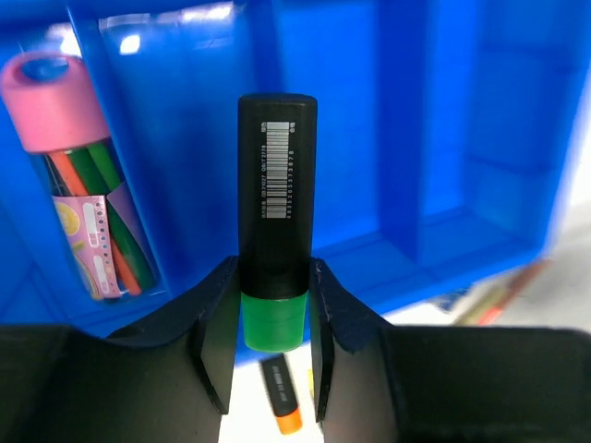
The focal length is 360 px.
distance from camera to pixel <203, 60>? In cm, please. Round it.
Roughly 21 centimeters from the viewpoint.
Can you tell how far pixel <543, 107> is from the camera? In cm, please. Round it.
That's 22 centimeters.
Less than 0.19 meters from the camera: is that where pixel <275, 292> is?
Yes.
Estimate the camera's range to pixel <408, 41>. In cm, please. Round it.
Roughly 20 centimeters from the viewpoint.
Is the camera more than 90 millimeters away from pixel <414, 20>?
Yes.
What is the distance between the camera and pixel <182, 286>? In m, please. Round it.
Approximately 0.24 meters.
